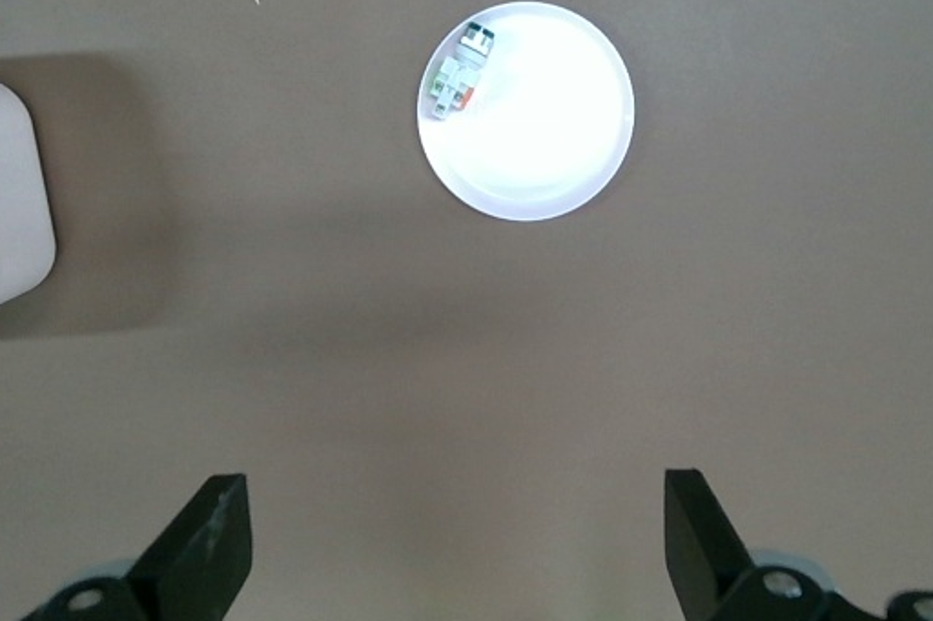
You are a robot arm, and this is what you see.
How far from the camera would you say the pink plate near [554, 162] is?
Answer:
I'd estimate 0.621 m.
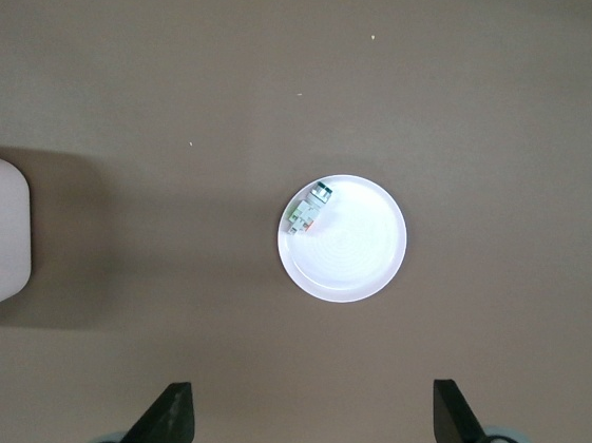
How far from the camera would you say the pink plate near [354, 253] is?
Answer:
I'd estimate 0.604 m.
